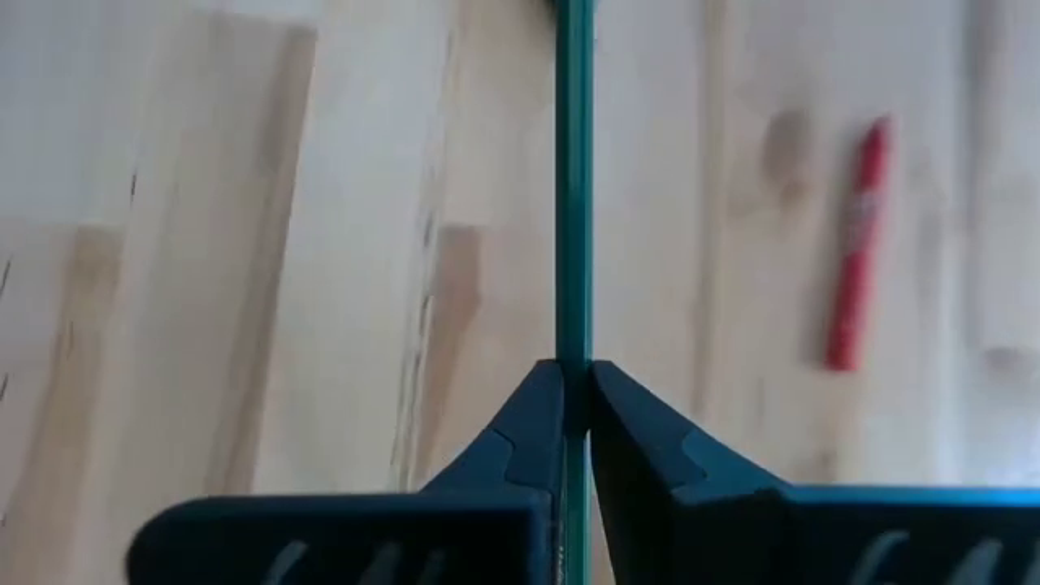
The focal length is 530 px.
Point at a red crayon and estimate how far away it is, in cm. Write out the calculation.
Location: (868, 197)
Endpoints: (842, 369), (878, 121)
Span in the image = sqrt((878 - 842)**2 + (369 - 121)**2) = 251 px
Real span ~ 8.7 cm
Distance = focal length * real span / span in the image = 530 * 8.7 / 251 = 18.4 cm
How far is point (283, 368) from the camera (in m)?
0.15
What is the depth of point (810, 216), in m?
0.17
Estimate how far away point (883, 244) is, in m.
0.18
